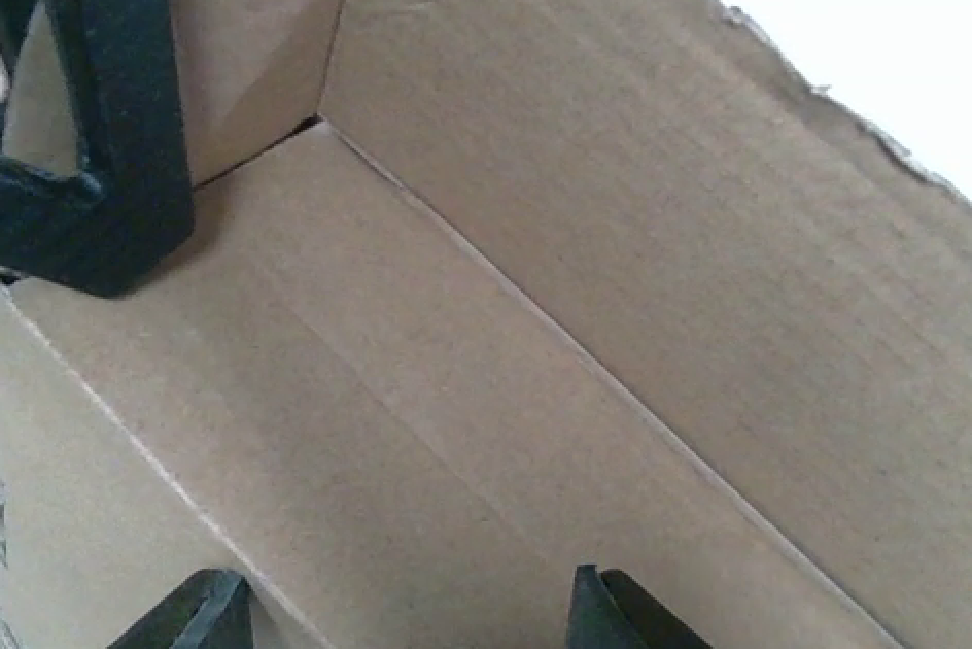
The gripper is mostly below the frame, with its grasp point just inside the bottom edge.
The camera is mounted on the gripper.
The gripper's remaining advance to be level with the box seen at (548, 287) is thirty-two millimetres.
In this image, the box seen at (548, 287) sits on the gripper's right.
